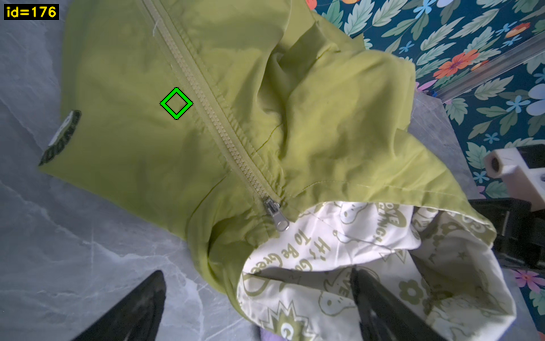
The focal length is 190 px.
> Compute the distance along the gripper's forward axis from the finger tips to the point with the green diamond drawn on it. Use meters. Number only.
0.097
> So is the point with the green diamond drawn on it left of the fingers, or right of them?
left
